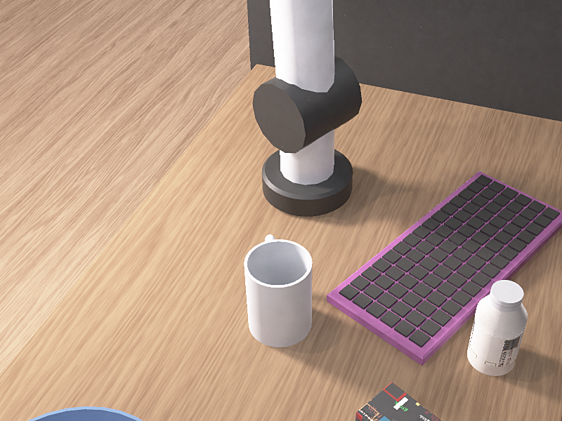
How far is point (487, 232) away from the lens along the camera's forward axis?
0.912m

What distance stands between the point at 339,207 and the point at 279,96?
177 mm

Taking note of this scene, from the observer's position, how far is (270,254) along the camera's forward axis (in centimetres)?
81.1

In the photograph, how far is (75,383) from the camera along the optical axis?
0.781m

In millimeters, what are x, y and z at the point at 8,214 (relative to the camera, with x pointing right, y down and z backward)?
(-736, 10, -2080)

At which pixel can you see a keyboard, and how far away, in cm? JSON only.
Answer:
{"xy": [446, 265], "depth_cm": 87.4}

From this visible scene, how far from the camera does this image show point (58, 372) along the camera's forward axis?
2.597 feet

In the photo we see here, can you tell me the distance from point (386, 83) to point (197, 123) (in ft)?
4.199

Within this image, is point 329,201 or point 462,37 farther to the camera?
point 462,37

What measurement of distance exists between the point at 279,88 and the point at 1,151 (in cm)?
165.8

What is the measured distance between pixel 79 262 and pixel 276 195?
3.625 feet

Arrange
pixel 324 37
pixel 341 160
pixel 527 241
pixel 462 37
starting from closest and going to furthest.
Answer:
pixel 324 37
pixel 527 241
pixel 341 160
pixel 462 37

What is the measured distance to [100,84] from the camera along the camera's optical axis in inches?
101.31

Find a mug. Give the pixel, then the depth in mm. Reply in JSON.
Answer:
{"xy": [281, 304], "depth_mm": 766}

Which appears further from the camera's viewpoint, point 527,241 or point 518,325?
point 527,241

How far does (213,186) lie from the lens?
3.332ft

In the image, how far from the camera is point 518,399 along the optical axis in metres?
0.755

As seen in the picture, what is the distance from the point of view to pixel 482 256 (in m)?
0.882

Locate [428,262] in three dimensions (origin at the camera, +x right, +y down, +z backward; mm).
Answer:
(169, 59, -877)
